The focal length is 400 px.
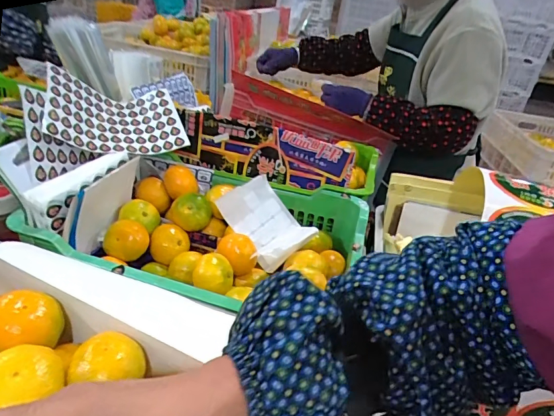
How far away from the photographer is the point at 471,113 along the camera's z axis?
96.5 cm

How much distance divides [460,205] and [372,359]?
0.626m

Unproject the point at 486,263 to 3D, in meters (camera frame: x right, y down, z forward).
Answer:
(0.148, 0.039, 0.284)

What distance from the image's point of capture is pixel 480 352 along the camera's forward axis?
0.273 meters

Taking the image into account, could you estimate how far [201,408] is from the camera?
21.7cm

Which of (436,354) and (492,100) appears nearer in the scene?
(436,354)

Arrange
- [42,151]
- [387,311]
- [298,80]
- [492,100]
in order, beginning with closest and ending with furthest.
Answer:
[387,311] < [42,151] < [492,100] < [298,80]

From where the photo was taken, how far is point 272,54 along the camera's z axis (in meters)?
1.679

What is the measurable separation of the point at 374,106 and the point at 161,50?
129.3 centimetres

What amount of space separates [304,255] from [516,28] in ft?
8.264

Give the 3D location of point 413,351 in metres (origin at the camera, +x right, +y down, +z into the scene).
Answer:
(0.083, 0.087, 0.244)

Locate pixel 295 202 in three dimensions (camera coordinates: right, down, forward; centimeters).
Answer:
(3.5, -1.0, 73.8)

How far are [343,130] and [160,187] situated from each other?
1.948ft

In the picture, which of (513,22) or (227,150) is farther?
(513,22)

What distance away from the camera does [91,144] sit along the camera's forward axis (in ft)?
2.147

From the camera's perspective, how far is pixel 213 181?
0.791 metres

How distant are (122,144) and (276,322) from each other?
0.549 metres

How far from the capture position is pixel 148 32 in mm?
2062

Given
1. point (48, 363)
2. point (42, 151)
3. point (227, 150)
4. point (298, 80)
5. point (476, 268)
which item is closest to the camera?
point (476, 268)

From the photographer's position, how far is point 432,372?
26.2cm

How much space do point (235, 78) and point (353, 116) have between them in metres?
0.363

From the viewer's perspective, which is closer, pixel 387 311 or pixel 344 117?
pixel 387 311

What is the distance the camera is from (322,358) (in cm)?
23.4
